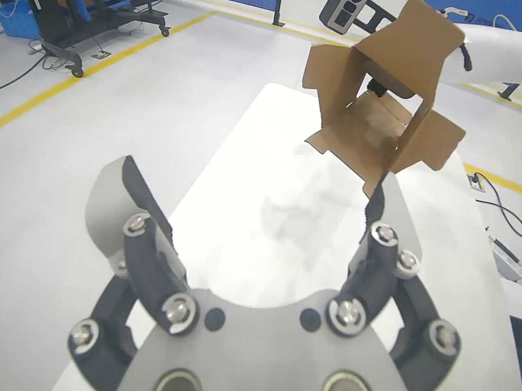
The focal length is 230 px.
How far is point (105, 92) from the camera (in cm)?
148.7
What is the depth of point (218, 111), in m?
1.517
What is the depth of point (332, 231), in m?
0.388
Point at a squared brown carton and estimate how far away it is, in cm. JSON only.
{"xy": [371, 133], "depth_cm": 25.8}
